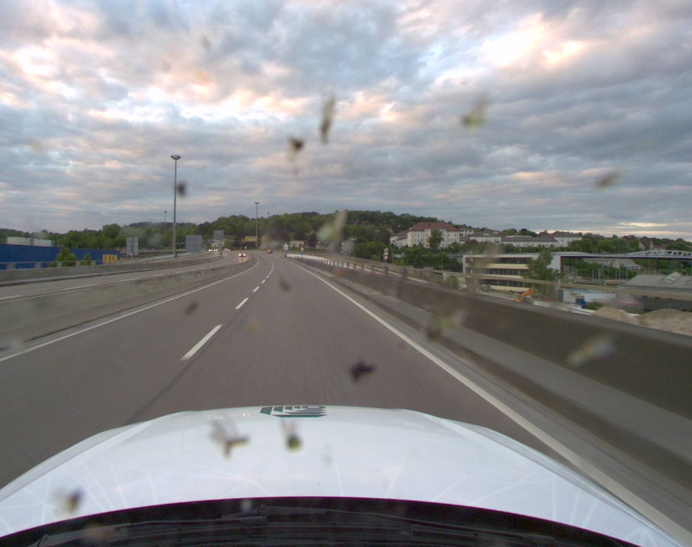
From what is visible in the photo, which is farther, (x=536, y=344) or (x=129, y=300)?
(x=129, y=300)

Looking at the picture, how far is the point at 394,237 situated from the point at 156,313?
52306 mm

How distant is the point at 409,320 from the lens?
9084mm

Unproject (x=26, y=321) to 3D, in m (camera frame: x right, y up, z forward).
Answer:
(-6.81, -1.03, 7.66)

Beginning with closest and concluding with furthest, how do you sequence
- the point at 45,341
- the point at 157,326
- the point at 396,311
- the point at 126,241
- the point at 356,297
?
the point at 45,341
the point at 157,326
the point at 396,311
the point at 356,297
the point at 126,241

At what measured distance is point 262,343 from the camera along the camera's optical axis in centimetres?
696

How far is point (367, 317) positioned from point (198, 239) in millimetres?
71401

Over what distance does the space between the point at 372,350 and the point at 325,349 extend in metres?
0.77

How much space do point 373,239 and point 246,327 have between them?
53353 mm

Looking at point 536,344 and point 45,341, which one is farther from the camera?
point 45,341

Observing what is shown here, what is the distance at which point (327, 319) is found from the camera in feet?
32.2

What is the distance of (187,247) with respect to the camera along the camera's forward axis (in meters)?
74.3

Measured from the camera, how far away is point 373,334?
26.1 ft

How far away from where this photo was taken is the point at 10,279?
62.5 feet

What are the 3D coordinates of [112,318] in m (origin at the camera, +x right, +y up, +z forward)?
(-6.02, -1.15, 9.55)

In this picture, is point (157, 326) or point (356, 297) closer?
point (157, 326)

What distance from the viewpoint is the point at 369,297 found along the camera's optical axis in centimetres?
1369

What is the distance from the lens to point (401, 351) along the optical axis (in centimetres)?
673

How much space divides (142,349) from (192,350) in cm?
88

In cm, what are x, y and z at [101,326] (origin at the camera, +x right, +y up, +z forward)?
(-548, -119, 830)

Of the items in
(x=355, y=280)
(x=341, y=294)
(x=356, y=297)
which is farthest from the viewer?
(x=355, y=280)

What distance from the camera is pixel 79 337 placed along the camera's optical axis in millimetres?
7182

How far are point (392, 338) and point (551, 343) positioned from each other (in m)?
2.64
